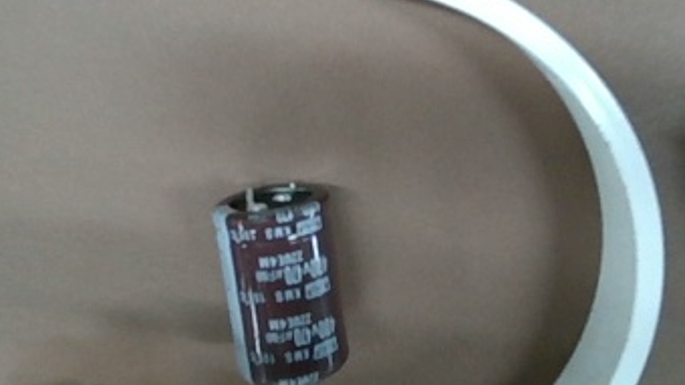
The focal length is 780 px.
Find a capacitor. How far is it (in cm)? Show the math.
Location: (283, 283)
Endpoints: (226, 294), (334, 278)
Size in pixels = √((334 - 226)² + (294 - 278)²) = 109 px
True size ≈ 2.8 cm
Depth = focal length × true size / size in pixels = 780 × 2.8 / 109 = 20.0 cm
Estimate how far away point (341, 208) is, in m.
0.217
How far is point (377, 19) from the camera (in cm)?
20.5
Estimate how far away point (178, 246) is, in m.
0.218
